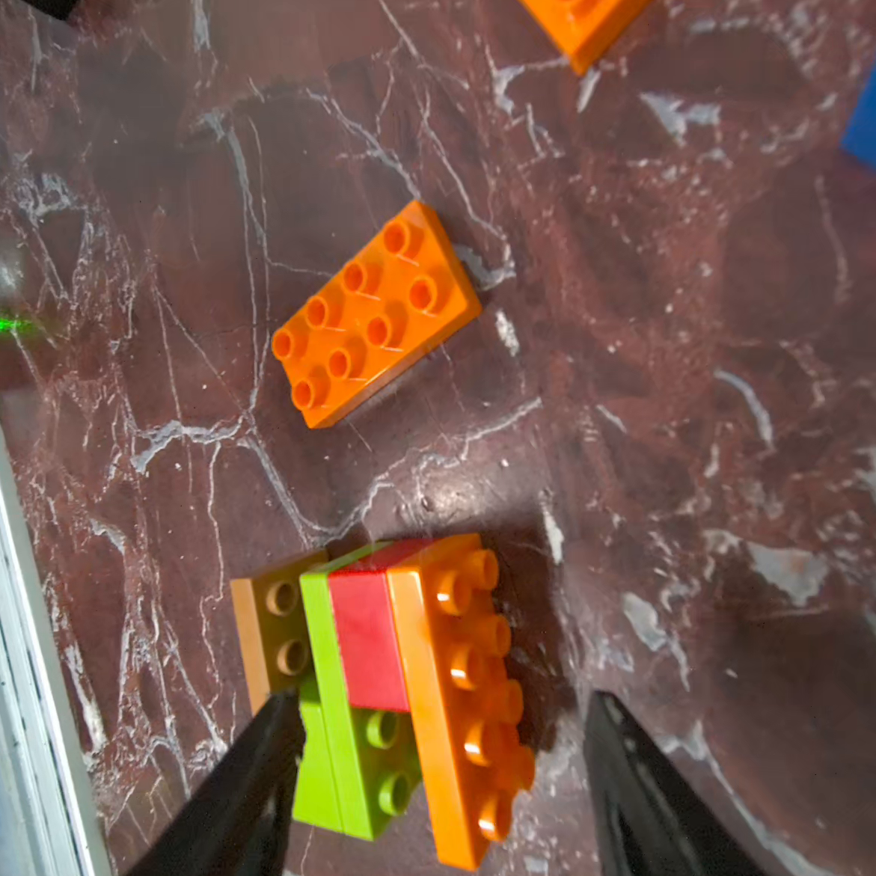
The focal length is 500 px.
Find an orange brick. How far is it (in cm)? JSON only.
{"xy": [398, 301], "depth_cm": 13.9}
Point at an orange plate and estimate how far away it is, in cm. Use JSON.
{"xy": [582, 17], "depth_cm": 12.1}
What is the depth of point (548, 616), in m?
0.137
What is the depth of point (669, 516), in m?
0.128
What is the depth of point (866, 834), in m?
0.112
